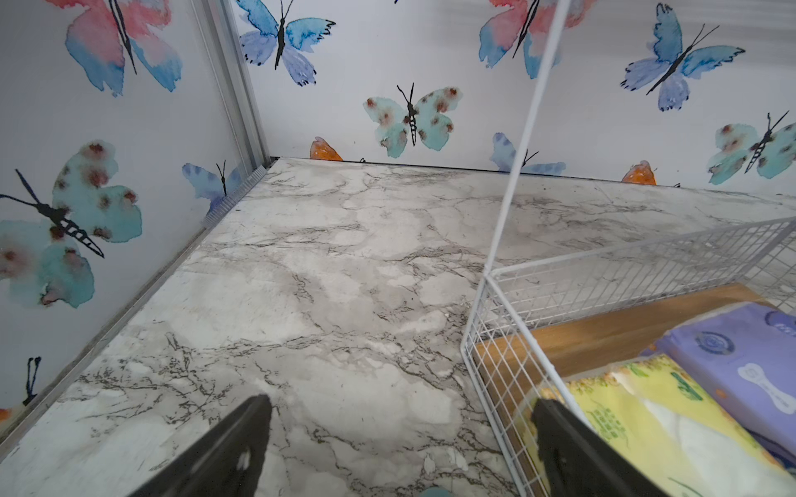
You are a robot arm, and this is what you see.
### Lateral offset, tool tip to the purple pack? I need it in cm. Number only. Count right as positive.
16

### how much further forward from fingertips to the purple pack
I need it in cm. Number only.
4

